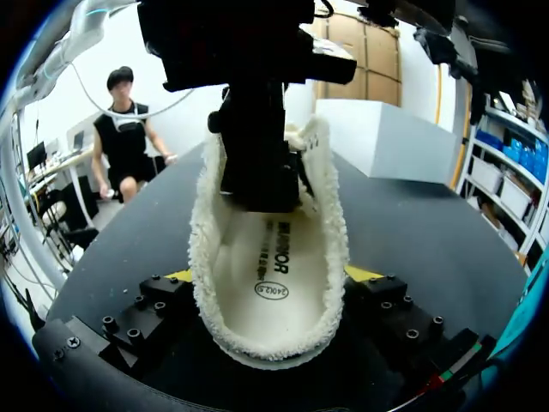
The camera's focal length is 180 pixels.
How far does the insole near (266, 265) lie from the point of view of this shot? Around 3.9 in.
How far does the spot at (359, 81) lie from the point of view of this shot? Around 42.4 in.
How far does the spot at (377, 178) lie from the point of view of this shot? Around 11.8 in.
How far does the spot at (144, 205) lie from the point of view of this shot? Around 7.7 in.
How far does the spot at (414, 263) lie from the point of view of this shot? Around 4.9 in.
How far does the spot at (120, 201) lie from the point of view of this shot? Around 37.8 in.
